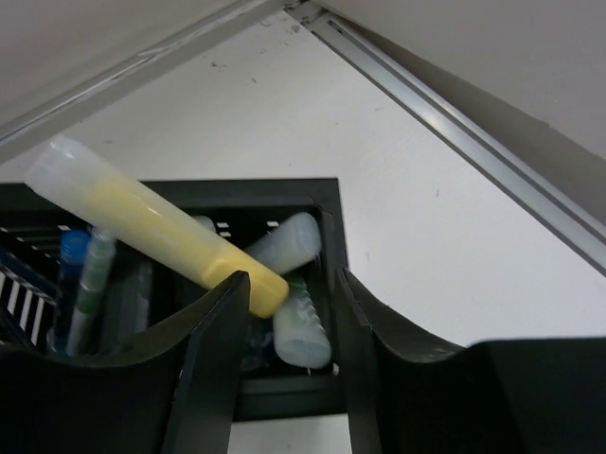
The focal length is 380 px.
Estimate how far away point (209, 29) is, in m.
0.417
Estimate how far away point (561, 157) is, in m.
0.365
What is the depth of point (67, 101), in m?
0.357
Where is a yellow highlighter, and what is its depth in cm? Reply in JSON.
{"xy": [68, 174], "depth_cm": 13.0}
